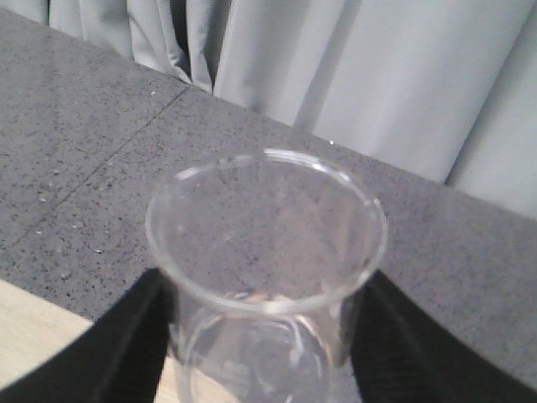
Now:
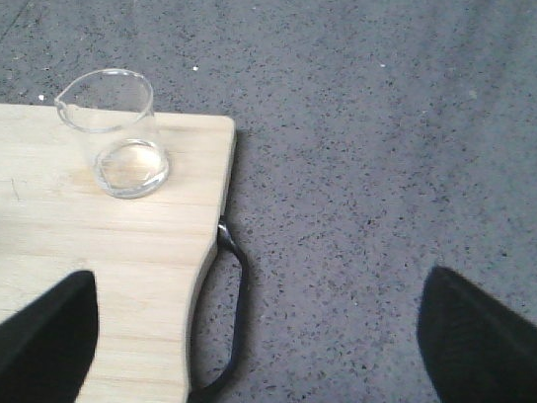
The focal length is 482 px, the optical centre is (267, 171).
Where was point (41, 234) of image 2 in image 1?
out of view
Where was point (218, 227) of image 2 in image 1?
out of view
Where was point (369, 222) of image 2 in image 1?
out of view
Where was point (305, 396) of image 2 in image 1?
out of view
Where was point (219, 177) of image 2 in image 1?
out of view
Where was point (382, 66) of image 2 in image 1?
hidden
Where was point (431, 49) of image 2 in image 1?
hidden
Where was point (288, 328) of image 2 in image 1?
out of view
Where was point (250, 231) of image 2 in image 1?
out of view
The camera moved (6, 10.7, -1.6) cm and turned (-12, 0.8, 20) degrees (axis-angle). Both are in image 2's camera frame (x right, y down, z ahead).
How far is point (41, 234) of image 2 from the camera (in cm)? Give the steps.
Same point in image 1: out of view, so can't triangulate
Depth by eye: about 26.7 cm
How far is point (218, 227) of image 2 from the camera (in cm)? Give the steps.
Same point in image 1: out of view, so can't triangulate
Depth by eye: about 27.3 cm
